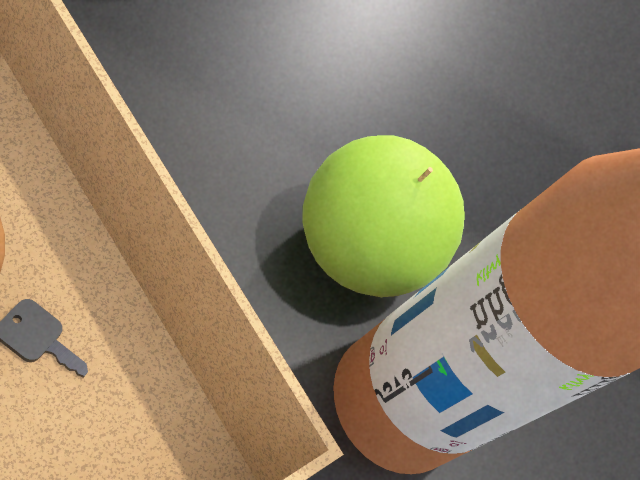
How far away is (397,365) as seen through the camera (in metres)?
0.426

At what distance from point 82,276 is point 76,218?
0.031 meters

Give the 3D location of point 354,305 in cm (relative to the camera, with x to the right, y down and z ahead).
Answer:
(1.8, 3.5, 51.0)

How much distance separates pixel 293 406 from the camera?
39.1 centimetres

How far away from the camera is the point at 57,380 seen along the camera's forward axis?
423 mm

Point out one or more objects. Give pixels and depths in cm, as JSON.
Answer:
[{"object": "key", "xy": [37, 336], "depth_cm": 42.4}]

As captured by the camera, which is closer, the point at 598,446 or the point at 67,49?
the point at 67,49

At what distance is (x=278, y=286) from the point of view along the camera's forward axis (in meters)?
0.496

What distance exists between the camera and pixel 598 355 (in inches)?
13.51

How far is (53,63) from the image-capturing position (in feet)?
1.456

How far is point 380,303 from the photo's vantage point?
0.518 meters

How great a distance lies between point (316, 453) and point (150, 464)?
3.21 inches

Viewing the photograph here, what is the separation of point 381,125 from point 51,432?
0.272 metres

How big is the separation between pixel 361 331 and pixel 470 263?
0.130 metres

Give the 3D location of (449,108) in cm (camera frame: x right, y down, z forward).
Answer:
(8.2, -8.4, 60.9)

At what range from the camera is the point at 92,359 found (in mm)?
434

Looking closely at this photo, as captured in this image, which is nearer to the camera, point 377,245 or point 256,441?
point 256,441

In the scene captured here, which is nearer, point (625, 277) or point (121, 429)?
point (625, 277)
